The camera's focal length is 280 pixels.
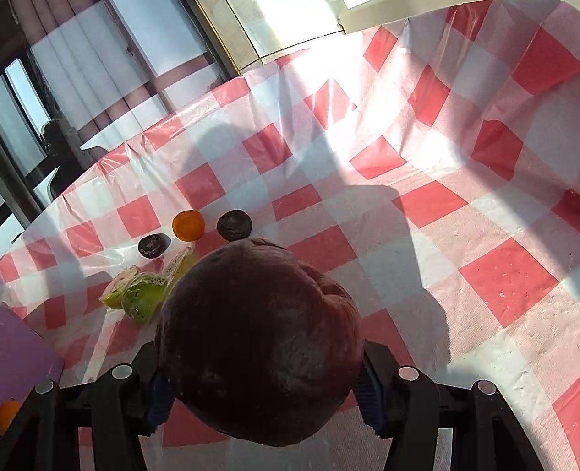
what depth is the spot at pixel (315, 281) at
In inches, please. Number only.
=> 3.4
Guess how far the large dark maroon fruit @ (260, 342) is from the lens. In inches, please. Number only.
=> 2.7
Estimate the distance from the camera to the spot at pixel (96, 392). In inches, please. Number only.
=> 2.2
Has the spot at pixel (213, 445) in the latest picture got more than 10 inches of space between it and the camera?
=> no
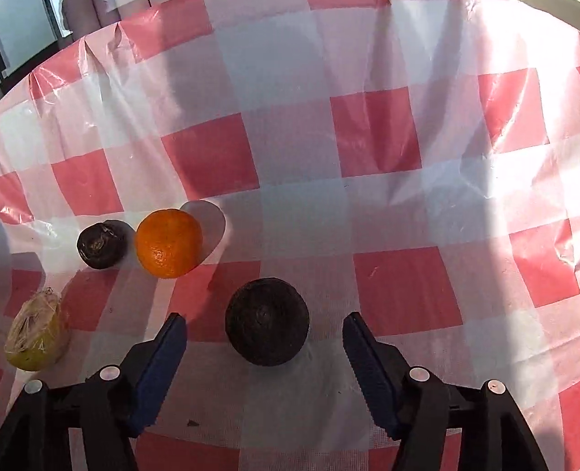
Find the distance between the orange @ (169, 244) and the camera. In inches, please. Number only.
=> 6.0
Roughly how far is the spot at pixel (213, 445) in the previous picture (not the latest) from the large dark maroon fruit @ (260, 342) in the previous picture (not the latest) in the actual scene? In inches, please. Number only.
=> 4.8
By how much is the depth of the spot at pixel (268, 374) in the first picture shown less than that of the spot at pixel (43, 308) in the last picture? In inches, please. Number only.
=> 2.5
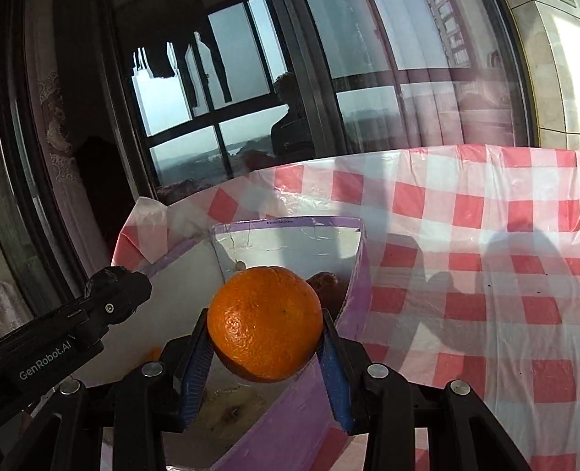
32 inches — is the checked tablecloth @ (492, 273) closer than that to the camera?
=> yes
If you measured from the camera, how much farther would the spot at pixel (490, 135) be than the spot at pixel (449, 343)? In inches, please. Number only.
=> 12.4
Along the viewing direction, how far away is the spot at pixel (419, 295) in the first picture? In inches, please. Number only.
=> 6.5
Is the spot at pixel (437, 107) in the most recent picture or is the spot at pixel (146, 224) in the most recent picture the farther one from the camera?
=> spot at pixel (437, 107) in the most recent picture
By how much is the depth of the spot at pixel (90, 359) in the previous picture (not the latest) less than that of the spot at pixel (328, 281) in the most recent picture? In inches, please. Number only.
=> 7.6
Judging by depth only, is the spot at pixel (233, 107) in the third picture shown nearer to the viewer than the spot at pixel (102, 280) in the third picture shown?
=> no
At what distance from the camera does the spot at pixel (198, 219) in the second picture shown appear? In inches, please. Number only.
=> 7.7
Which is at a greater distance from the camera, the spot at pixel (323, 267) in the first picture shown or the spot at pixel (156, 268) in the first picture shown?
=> spot at pixel (156, 268) in the first picture shown
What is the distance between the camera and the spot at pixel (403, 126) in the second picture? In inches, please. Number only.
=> 6.2
